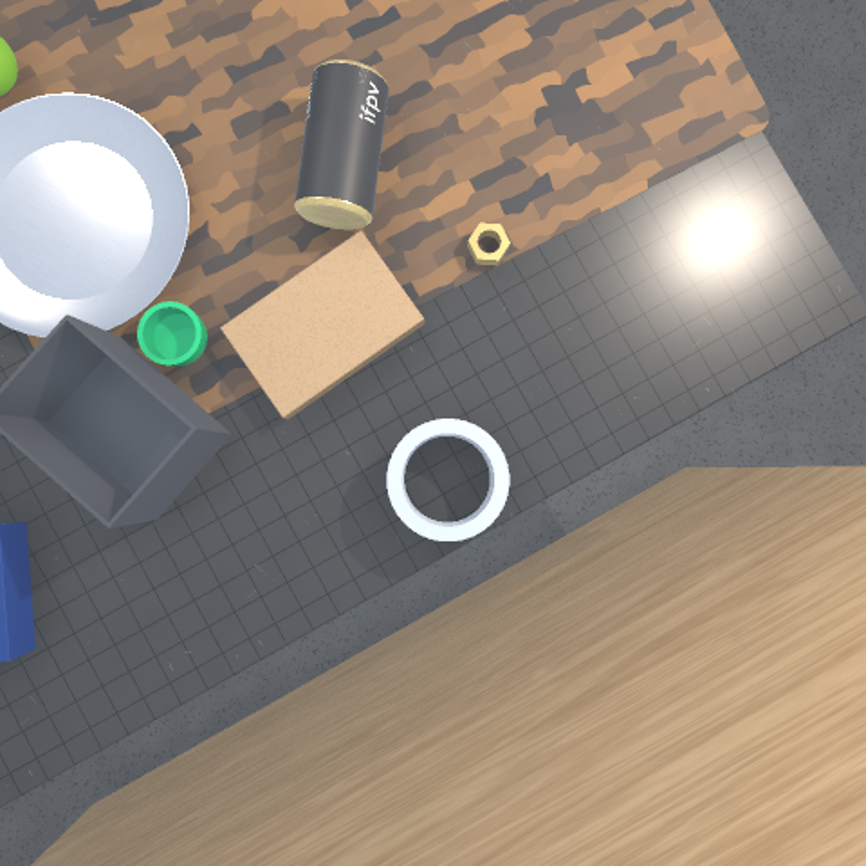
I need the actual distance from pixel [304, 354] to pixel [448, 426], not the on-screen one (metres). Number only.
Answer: 0.140
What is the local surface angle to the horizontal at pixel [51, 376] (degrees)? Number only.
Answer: 90
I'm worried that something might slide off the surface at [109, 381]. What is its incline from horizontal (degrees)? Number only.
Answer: 0
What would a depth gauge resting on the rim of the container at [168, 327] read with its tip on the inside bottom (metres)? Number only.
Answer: 0.020
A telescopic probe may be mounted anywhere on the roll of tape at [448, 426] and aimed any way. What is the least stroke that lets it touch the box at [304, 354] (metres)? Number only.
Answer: 0.074
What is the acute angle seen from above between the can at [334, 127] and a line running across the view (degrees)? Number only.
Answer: 83
